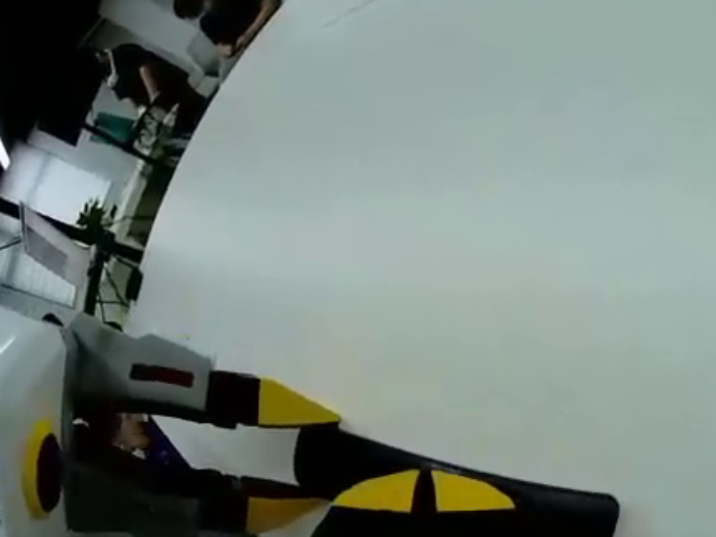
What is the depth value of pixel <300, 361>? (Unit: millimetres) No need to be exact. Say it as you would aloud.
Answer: two hundred two millimetres
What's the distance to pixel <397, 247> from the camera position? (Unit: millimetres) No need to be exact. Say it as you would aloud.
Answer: one hundred eighty millimetres
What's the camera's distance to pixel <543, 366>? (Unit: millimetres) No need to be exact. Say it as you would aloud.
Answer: one hundred twelve millimetres
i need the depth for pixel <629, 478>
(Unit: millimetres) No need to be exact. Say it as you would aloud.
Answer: seventy-five millimetres
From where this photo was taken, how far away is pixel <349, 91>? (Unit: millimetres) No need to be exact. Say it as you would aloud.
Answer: two hundred seventy-nine millimetres
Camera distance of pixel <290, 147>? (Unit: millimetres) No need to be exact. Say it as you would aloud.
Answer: three hundred nine millimetres
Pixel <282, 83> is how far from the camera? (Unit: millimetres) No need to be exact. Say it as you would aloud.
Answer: four hundred fifteen millimetres
